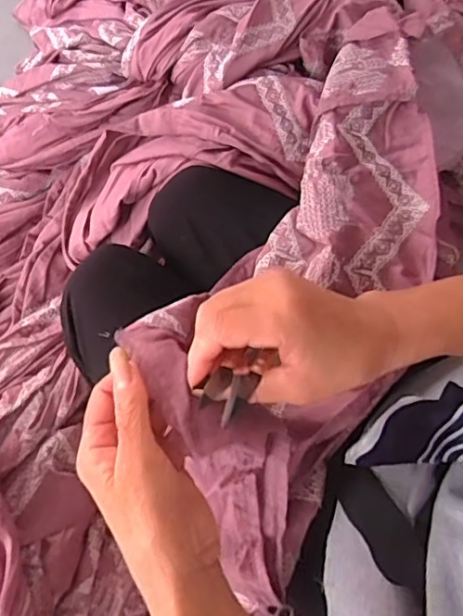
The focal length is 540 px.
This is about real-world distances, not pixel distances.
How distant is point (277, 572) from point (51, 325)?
35.4cm

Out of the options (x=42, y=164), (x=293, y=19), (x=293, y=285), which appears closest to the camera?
(x=293, y=285)

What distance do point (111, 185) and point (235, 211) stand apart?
0.522 ft

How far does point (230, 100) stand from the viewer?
1.811 ft

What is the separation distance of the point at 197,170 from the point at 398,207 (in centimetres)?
20.0

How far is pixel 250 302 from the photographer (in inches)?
12.27

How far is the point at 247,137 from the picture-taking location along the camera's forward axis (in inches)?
21.67

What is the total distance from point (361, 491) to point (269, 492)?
0.219 feet

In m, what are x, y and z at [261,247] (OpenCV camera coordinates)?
(0.027, -0.059, 0.505)

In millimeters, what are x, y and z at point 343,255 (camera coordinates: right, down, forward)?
(96, -49, 475)

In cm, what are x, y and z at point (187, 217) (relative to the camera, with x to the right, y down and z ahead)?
(-4.3, -9.2, 52.8)

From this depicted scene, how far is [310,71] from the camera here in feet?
1.92

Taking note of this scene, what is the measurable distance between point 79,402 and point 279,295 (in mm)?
368

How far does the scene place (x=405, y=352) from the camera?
342 millimetres

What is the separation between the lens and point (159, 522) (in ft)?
0.97

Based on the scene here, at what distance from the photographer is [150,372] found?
0.34 meters

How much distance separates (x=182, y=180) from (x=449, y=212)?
394 millimetres

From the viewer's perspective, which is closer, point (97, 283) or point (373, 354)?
point (373, 354)

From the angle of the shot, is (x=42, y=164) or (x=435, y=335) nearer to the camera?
(x=435, y=335)

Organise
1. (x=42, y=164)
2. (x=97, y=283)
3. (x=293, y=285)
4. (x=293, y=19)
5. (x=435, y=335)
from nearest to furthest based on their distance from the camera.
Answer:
(x=293, y=285) < (x=435, y=335) < (x=97, y=283) < (x=293, y=19) < (x=42, y=164)

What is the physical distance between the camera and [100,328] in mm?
504

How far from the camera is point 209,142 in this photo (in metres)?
0.55
